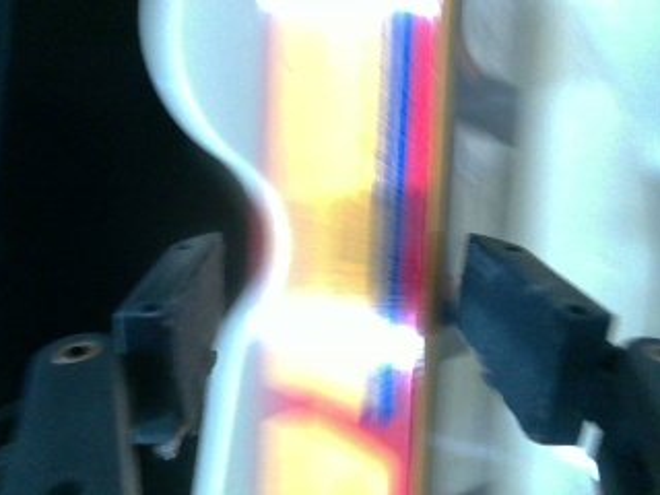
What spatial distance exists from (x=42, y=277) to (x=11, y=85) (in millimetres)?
302

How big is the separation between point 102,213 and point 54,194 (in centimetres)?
8.3

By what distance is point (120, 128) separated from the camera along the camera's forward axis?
2.141 feet

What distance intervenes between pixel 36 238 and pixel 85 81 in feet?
0.846

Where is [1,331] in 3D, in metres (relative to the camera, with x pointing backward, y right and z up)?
(-0.660, -0.515, -0.131)

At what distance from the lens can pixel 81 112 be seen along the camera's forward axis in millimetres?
653

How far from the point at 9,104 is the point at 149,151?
0.239 meters

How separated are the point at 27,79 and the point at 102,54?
5.27 inches

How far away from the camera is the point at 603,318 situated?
0.244ft

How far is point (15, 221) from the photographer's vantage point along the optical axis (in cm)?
66.5

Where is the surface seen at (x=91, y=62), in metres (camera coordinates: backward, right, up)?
(-0.636, -0.353, 0.274)

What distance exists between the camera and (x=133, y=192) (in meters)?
0.669

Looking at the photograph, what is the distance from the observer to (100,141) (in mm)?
660

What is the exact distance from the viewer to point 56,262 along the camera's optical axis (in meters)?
0.688

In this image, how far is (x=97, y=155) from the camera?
66.5 centimetres

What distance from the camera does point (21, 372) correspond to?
0.669m

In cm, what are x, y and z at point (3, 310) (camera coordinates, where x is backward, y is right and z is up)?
(-66.1, -51.2, -9.9)
